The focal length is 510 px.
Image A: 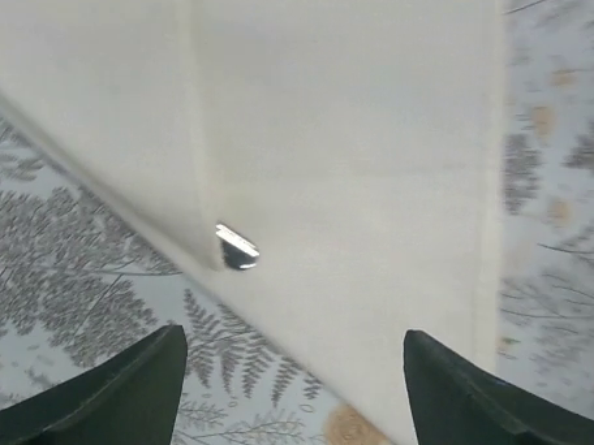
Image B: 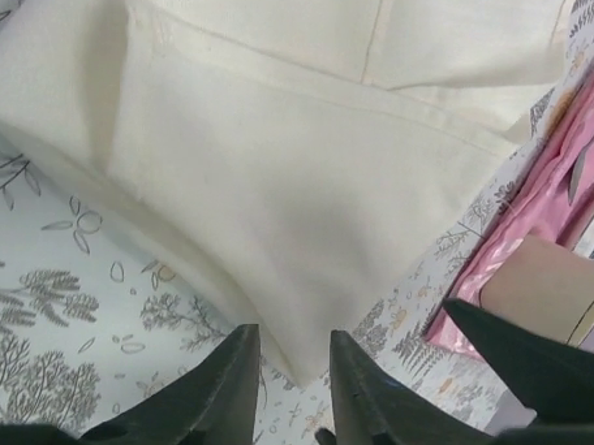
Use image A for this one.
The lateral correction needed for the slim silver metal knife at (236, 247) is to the left.
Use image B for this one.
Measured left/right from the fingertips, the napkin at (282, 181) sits 0.6 cm left.
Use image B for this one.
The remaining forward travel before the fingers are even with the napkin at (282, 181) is 8.7 cm.
